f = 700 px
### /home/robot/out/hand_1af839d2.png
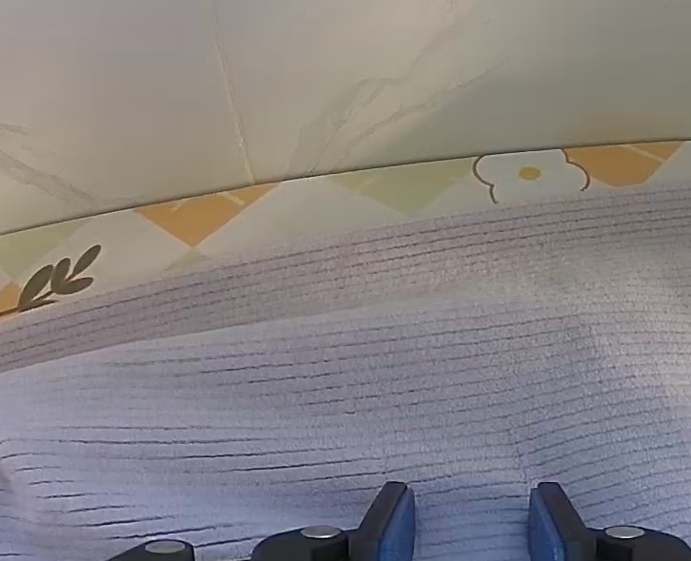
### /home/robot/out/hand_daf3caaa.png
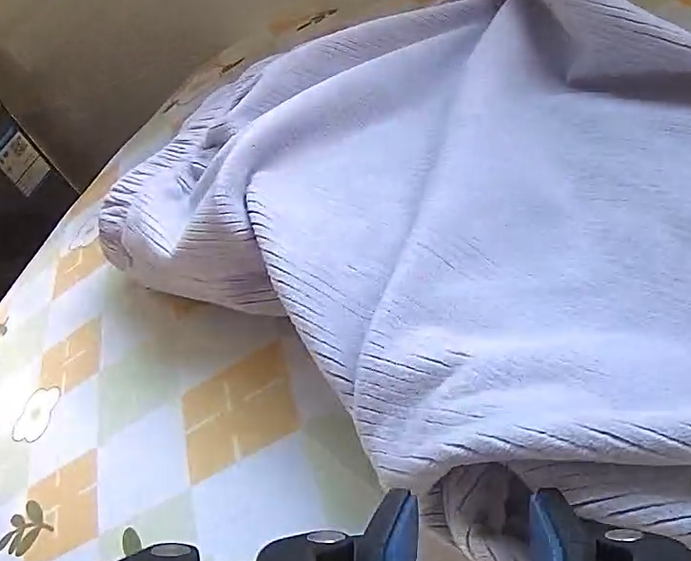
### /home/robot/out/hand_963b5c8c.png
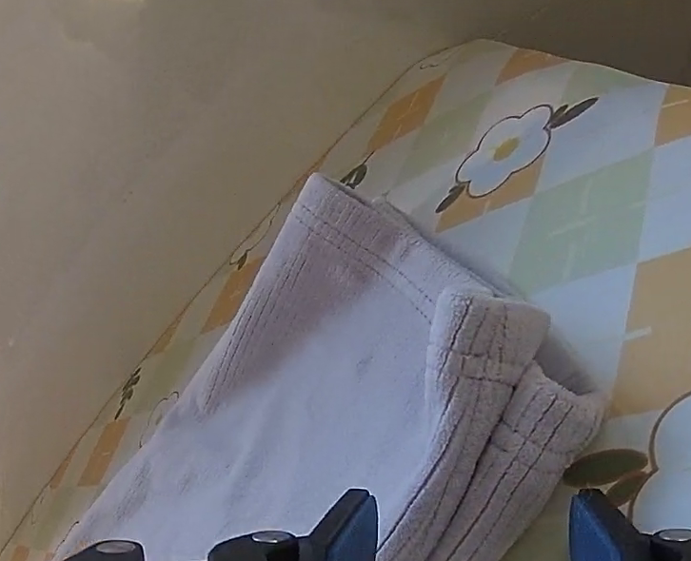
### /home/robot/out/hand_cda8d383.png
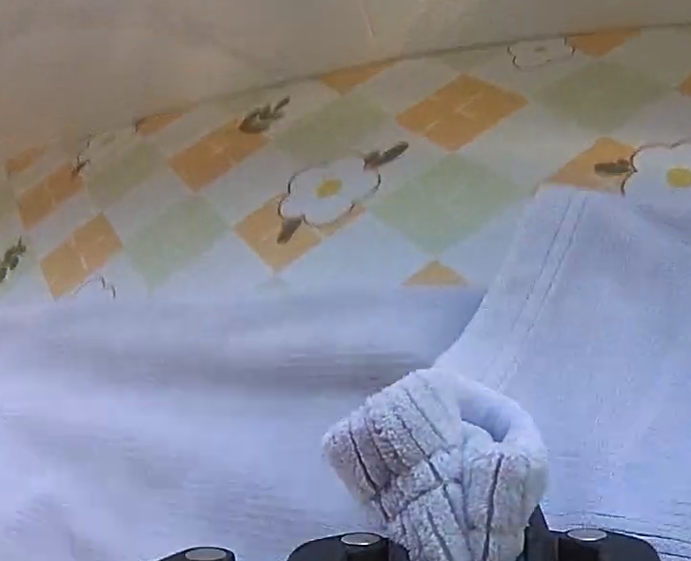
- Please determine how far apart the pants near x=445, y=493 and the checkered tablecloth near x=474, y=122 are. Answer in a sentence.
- Taking depth into account, the pants near x=445, y=493 and the checkered tablecloth near x=474, y=122 are 11.3 inches apart.
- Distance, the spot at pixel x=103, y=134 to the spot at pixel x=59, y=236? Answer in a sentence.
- The spot at pixel x=59, y=236 lies at a distance from the spot at pixel x=103, y=134 of about 4.3 inches.
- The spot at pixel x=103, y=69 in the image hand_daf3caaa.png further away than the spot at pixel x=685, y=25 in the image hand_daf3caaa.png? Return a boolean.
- True
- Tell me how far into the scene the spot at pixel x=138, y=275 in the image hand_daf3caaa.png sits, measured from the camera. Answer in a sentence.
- The camera is separated from the spot at pixel x=138, y=275 in the image hand_daf3caaa.png by 13.2 inches.
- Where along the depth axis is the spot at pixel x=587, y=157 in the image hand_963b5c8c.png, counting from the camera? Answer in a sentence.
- Along the camera's viewing axis, the spot at pixel x=587, y=157 in the image hand_963b5c8c.png is 10.0 inches out.
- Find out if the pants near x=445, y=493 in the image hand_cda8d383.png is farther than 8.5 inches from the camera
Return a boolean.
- False
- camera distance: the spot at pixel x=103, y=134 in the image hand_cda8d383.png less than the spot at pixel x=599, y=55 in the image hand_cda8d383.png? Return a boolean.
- False
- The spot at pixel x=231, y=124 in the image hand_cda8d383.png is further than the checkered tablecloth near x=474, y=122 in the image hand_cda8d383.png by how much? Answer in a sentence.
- The distance from the camera to the spot at pixel x=231, y=124 in the image hand_cda8d383.png minus the distance to the checkered tablecloth near x=474, y=122 in the image hand_cda8d383.png comes out to 3.4 inches.
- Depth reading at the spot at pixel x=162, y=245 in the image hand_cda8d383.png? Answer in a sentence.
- Seen from the camera, the spot at pixel x=162, y=245 in the image hand_cda8d383.png lies at a depth of 15.6 inches.
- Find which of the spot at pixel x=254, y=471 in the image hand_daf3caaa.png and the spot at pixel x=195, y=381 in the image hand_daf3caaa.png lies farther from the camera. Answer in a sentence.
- Of the pair the spot at pixel x=254, y=471 in the image hand_daf3caaa.png and the spot at pixel x=195, y=381 in the image hand_daf3caaa.png, the one farther out is the spot at pixel x=195, y=381 in the image hand_daf3caaa.png.
